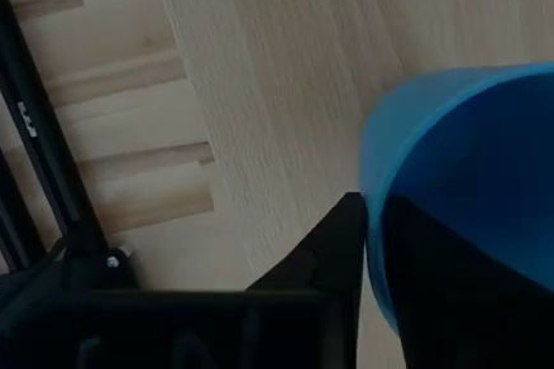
Projected onto the approach axis, the distance from the fingertips to the blue cup located at (x=539, y=152) comes to 3.3 cm.
For the TCP to aim directly at the blue cup located at (x=539, y=152), the required in-plane correction is 5.8 cm to the right and 0.6 cm up.
